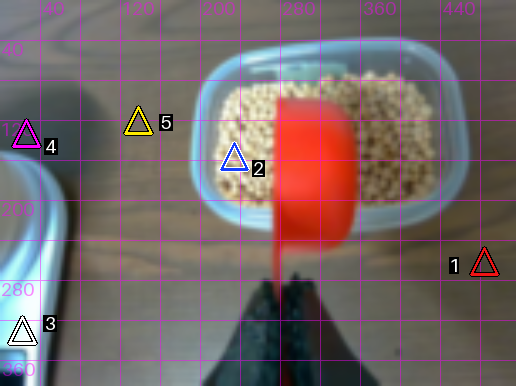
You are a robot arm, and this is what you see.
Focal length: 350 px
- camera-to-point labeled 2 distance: 9.0 in
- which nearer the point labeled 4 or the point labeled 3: the point labeled 3
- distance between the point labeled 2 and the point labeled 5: 5.6 in
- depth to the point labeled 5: 12.8 in
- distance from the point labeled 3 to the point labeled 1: 13.2 in
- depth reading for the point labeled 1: 9.1 in
